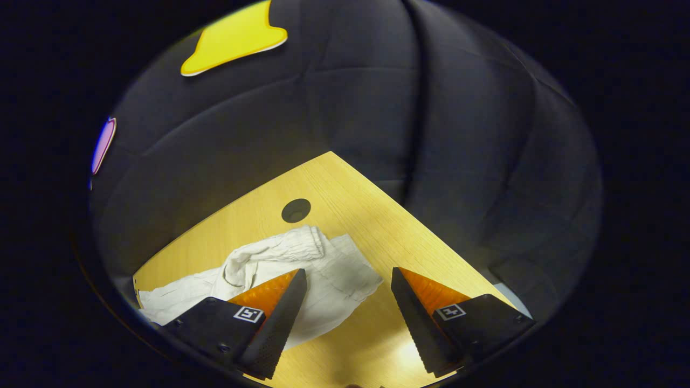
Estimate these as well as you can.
Distance from point (225,292) to point (449,264)?
[a] 24 cm
[b] 47 cm
[c] 181 cm
[d] 93 cm
a
Distance from point (382,254) to point (263,135)?
[a] 28 cm
[b] 111 cm
[c] 56 cm
a
Distance from point (440,305) to point (252,152)?
[a] 34 cm
[b] 18 cm
[c] 66 cm
a
Looking at this photo, what's the depth of point (459,271)?
[a] 15 cm
[b] 30 cm
a
